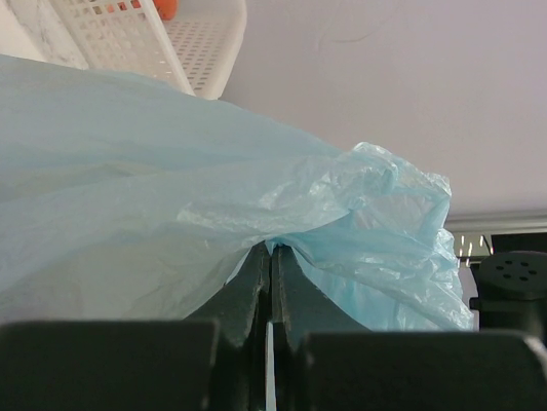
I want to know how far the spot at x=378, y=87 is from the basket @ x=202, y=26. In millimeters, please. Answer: 270
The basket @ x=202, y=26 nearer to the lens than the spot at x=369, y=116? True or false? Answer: true
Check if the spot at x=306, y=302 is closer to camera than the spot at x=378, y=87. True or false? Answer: true
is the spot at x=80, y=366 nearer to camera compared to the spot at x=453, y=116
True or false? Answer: true
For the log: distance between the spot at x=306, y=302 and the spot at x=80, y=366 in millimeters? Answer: 63
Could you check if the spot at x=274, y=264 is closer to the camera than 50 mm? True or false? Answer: false
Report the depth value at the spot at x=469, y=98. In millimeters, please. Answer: 587
